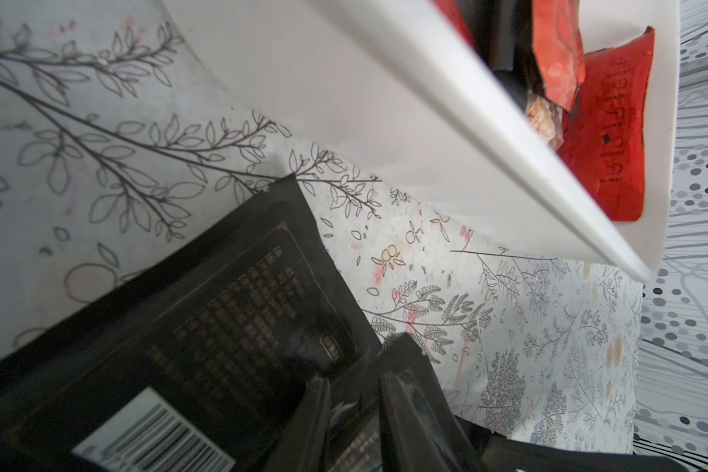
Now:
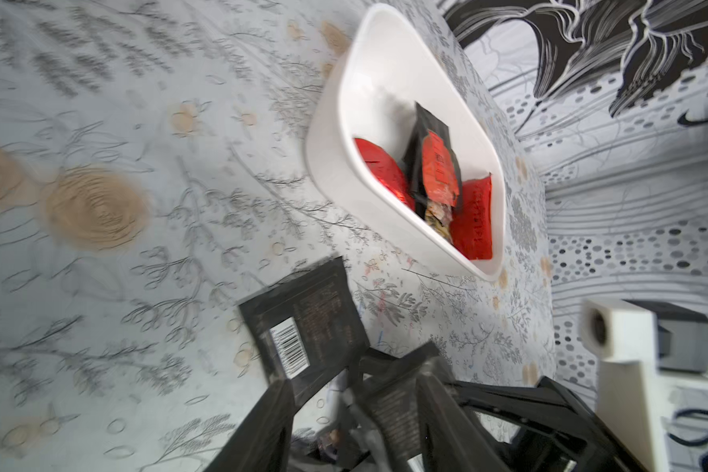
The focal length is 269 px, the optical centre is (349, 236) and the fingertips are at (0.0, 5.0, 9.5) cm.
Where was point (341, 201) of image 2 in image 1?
[300, 122]
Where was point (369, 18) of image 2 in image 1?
out of view
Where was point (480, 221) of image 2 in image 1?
[619, 140]
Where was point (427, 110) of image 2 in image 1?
out of view
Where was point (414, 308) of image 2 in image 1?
[471, 319]
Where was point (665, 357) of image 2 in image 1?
out of view
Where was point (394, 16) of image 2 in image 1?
out of view
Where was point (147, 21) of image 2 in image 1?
out of view
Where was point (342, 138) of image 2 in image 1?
out of view
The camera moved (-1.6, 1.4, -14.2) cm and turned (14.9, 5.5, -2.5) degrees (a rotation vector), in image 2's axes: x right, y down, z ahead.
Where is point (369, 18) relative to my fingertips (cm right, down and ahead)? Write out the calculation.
Match in image 1: out of view, so can't triangulate
Depth ≈ 19.6 cm
Right of the camera ≈ 1.5 cm
Down from the camera ≈ -14.9 cm
From the fingertips = (right, down, depth) − fingertips = (1.5, -14.9, 19.6) − (0.0, 5.0, 9.5) = (1.5, -19.9, 10.1) cm
Between the fingers? no
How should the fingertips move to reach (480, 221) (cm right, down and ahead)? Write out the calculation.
Match in image 1: (619, 140)
Lens distortion: small
Corrected for the turn = (619, 140) rotated by (-14.9, -5.5, 2.5) degrees = (563, 228)
Disparity in x = 563 − 480 = 83 px
Pixels from centre = 563 − 349 = 214 px
Depth = (focal length × move right − pixels from centre × move ahead) / disparity = (269 × (-1.6) − 214 × (-14.2)) / 83 = (-430.4 − (-3038.8)) / 83 = 2608.4 / 83 = 31.4 cm
Right of the camera = (x − centre x) × depth / focal length = (480 − 349) × 31.4 / 269 = 15.3 cm
Down from the camera = (y − centre y) × depth / focal length = (221 − 236) × 31.4 / 269 = -1.8 cm
From the fingertips = (right, down, depth) − fingertips = (15.3, -1.8, 31.4) − (0.0, 5.0, 9.5) = (15.3, -6.8, 21.9) cm
Between the fingers? no
